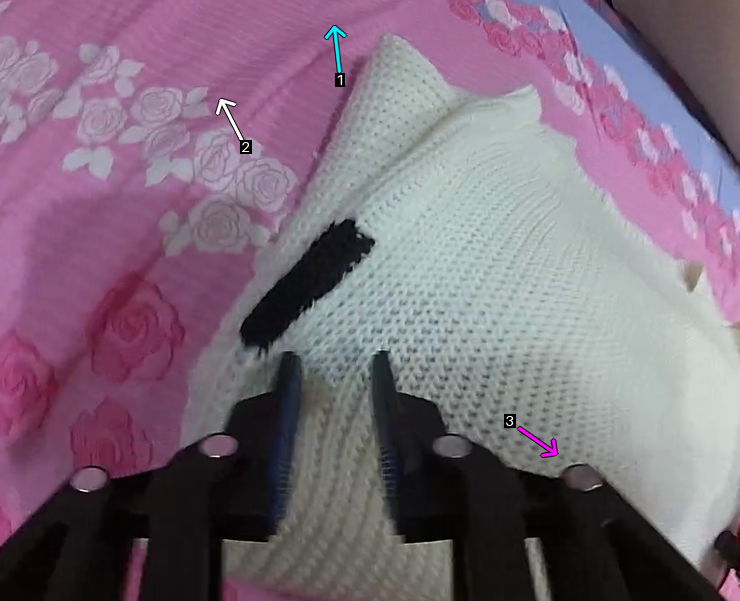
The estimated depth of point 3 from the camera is 154 millimetres.
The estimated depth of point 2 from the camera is 172 millimetres.
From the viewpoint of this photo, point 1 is 212 millimetres away.
